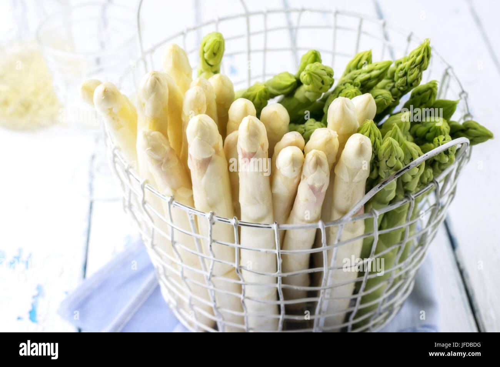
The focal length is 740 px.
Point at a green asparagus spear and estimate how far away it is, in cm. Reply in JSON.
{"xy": [393, 234], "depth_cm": 47.0}
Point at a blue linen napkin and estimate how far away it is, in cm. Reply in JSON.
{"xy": [151, 312], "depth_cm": 54.7}
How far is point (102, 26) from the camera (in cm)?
73.5
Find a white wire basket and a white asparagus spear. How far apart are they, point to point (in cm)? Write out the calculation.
White wire basket: pixel (200, 278), depth ≈ 49.2 cm
White asparagus spear: pixel (146, 123), depth ≈ 44.4 cm
Difference across the image ≈ 10.3 cm
Depth difference = 49.2 − 44.4 = 4.8 cm
Distance = √(difference across the image² + depth difference²) = √(10.3² + 4.8²) = 11.4 cm
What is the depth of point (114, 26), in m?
0.733
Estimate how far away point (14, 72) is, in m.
0.697
